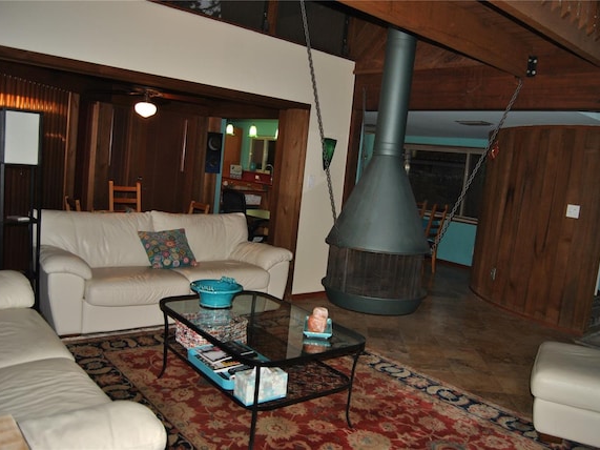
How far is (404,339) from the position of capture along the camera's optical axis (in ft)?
13.9

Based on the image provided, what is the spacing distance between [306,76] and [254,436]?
3494 millimetres

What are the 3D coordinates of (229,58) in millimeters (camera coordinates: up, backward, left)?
(1420, -4335, 599)

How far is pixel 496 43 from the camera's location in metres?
3.55

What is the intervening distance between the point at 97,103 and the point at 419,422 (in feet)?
20.3

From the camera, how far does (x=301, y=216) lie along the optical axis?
5.11 metres

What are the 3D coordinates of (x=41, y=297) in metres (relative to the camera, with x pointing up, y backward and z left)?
(-0.49, -3.53, 1.77)

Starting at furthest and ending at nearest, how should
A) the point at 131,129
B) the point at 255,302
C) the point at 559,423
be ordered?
the point at 131,129
the point at 255,302
the point at 559,423

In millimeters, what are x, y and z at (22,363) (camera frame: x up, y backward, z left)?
(-588, -2188, 1180)

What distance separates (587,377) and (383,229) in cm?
138

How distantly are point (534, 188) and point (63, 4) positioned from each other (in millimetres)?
4482

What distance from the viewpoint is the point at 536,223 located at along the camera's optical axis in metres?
5.11

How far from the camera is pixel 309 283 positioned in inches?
210

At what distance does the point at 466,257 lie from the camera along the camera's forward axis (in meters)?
7.81

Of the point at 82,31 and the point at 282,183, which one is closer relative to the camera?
the point at 82,31

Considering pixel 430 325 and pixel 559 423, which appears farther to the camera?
pixel 430 325

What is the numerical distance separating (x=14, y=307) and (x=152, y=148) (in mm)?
5358

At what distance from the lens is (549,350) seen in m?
2.97

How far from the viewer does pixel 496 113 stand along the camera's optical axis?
4.90 metres

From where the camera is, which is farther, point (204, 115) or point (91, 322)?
point (204, 115)

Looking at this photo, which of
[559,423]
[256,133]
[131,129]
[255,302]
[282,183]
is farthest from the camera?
[256,133]

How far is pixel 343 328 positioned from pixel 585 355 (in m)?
1.42

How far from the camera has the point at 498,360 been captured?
391 centimetres
